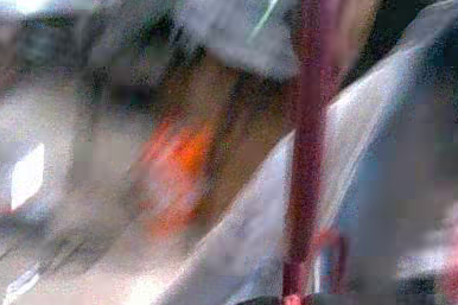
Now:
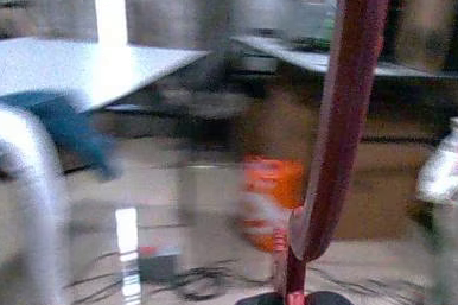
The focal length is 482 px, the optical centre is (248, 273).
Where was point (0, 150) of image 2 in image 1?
out of view
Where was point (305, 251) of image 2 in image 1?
on the gripper
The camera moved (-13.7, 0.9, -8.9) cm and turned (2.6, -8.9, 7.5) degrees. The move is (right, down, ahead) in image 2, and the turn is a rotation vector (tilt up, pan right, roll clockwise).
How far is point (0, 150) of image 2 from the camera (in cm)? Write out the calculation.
Same point in image 1: out of view, so can't triangulate
Depth by eye ≈ 64.5 cm
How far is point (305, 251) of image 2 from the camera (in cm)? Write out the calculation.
Same point in image 1: it moves with the camera, so can't triangulate
Depth by eye ≈ 8.4 cm
